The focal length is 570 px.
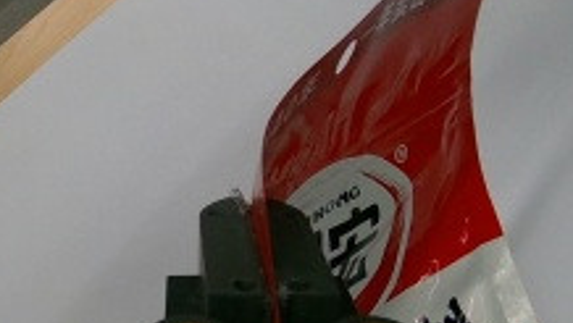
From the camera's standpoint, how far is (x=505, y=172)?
0.32 m

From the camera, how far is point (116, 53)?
0.42 meters

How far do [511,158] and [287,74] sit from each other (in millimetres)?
141

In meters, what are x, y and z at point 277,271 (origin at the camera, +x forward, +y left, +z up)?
(0.087, 0.002, -0.017)

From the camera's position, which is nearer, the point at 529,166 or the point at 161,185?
the point at 529,166

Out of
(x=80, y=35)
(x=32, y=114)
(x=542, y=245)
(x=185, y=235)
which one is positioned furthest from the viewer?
(x=80, y=35)

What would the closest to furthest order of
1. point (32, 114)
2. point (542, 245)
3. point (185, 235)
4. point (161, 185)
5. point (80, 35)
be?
point (542, 245), point (185, 235), point (161, 185), point (32, 114), point (80, 35)

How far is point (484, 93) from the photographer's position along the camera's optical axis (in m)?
0.35

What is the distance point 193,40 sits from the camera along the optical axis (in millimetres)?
414

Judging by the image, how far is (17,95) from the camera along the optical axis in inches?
15.96

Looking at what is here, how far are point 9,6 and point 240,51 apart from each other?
1.45m

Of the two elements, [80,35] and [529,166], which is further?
[80,35]

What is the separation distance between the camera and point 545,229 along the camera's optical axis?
0.29 meters

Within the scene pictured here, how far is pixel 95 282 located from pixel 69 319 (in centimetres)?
2.5

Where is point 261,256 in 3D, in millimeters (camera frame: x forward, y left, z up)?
(93, 4, -15)

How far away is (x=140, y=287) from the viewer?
0.970 ft

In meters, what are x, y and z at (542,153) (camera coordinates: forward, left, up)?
(0.319, -0.129, 0.003)

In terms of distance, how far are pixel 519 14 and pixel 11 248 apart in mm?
342

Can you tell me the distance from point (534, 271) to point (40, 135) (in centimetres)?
30.6

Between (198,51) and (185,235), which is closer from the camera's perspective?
(185,235)

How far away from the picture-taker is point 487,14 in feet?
1.27

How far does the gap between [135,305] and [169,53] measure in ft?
0.64

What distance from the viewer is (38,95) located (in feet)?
1.32
